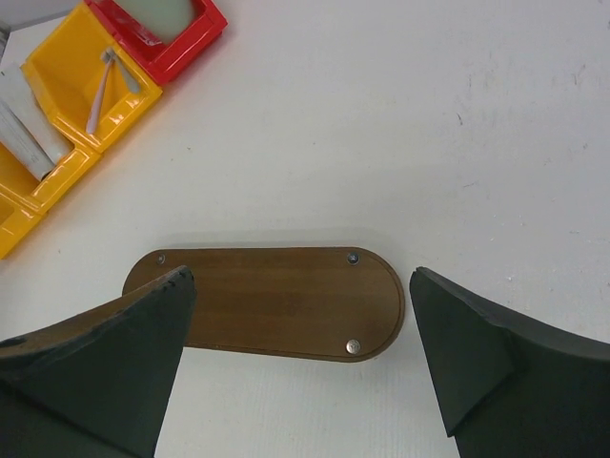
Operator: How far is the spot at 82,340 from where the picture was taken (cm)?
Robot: 7.6
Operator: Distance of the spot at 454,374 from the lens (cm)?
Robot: 10.8
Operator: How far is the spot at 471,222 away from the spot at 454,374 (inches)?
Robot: 9.8
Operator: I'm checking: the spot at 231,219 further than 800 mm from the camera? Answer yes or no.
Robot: No
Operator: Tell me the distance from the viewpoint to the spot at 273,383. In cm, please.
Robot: 35.4
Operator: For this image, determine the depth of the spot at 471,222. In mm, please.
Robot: 330
